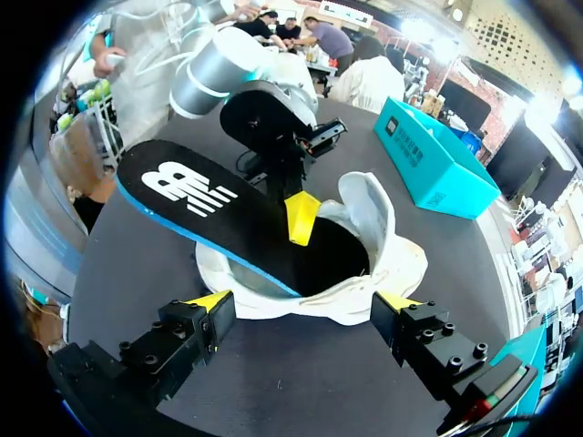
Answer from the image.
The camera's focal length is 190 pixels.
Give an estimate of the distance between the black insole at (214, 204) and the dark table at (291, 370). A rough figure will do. 7 inches
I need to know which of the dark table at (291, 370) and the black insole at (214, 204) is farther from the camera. The dark table
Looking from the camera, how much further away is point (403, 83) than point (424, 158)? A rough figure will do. 20 inches
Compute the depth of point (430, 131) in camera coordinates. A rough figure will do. 16 inches
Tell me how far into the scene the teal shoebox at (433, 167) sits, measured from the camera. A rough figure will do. 13 inches
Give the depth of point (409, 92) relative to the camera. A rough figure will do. 114 inches
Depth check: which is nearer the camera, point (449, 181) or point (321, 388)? Point (321, 388)
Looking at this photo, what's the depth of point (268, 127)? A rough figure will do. 7 inches
